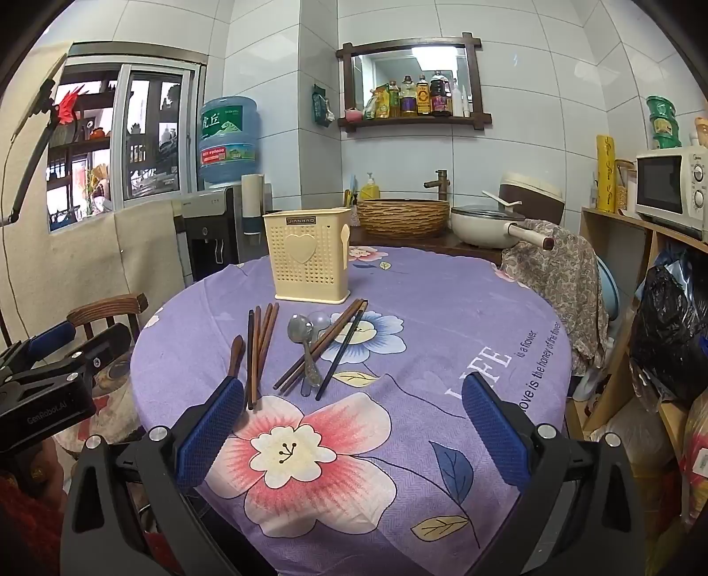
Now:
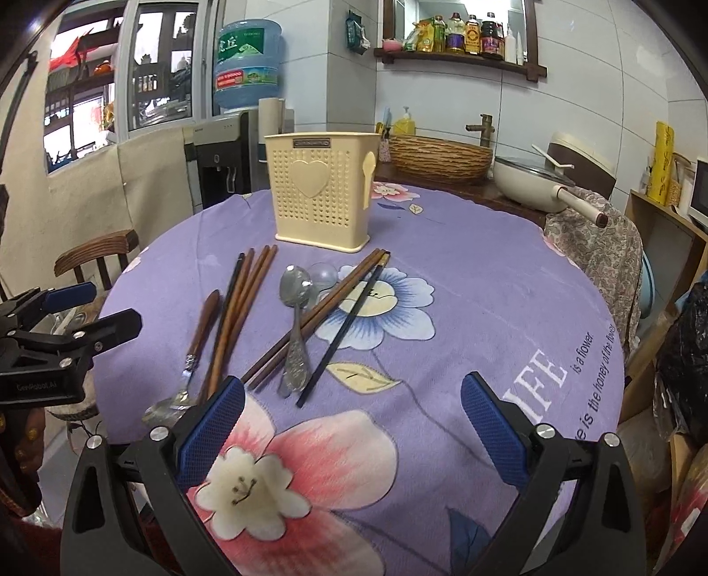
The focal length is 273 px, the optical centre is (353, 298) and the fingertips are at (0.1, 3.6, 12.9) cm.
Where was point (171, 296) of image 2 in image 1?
[197, 343]
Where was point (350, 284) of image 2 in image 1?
[340, 324]
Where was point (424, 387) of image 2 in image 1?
[401, 377]
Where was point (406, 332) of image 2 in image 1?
[385, 349]
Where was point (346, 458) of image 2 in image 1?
[355, 422]
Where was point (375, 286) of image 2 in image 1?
[358, 324]
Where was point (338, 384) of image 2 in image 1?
[343, 384]
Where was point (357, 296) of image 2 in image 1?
[347, 332]
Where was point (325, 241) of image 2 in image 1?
[316, 297]
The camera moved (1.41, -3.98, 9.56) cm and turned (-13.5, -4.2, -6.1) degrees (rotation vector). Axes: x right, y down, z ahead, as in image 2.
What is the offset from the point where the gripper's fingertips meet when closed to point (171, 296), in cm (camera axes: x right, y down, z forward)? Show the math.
Match in image 1: (197, 343)
Lens distortion: too large to triangulate
Depth by eye ≈ 26.6 cm
Right of the camera ≈ -21.3 cm
Down from the camera ≈ -0.2 cm
From the fingertips = (right, down, depth) − fingertips = (-21.3, -0.2, 26.6) − (0.1, 3.6, 12.9) = (-21.4, -3.8, 13.7) cm
Between the fingers? no
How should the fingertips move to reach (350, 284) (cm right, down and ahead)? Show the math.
Match in image 1: (340, 324)
Lens distortion: small
Without the rotation = (340, 324) rotated by (13.5, 4.2, 6.1) degrees = (361, 259)
Parallax in y = 259 − 284 = -25 px
Pixels from centre = 259 − 298 = -39 px
Depth = (focal length × move down − pixels from centre × move ahead) ÷ parallax = (273 × (-3.98) − (-39) × 9.56) ÷ (-25) = (-1086.54 − (-372.84)) ÷ (-25) = -713.7 ÷ (-25) = 28.5 cm
Right of the camera = (x − centre x) × depth ÷ focal length = (350 − 353) × 28.5 ÷ 273 = -0.3 cm
Down from the camera = (y − centre y) × depth ÷ focal length = (284 − 298) × 28.5 ÷ 273 = -1.5 cm
From the fingertips = (right, down, depth) − fingertips = (-0.3, -1.5, 28.5) − (0.1, 3.6, 12.9) = (-0.4, -5.1, 15.6) cm
Between the fingers? no
